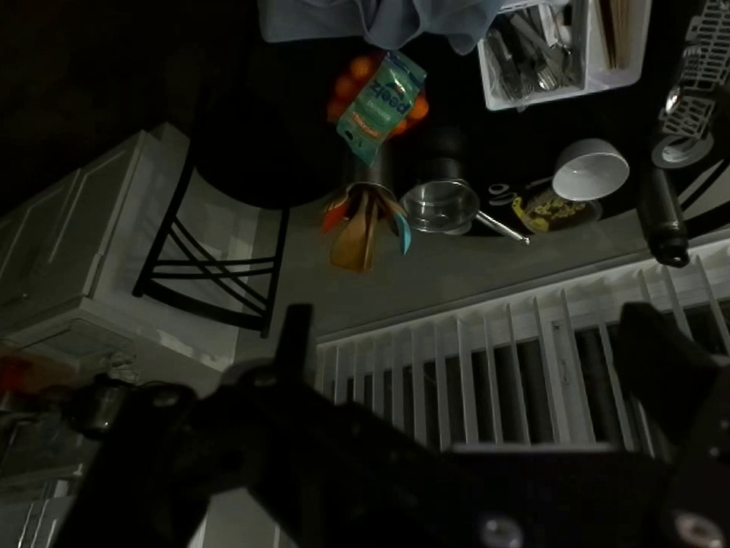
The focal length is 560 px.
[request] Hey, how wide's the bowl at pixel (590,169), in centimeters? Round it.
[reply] 17cm
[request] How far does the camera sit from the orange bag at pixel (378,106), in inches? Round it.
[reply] 47in
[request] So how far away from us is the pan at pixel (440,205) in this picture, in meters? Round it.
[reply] 1.48m
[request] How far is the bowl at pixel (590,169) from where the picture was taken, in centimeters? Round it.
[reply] 130cm
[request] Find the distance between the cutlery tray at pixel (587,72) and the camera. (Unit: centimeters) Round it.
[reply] 106cm
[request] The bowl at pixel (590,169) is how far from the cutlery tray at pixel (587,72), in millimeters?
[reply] 296mm
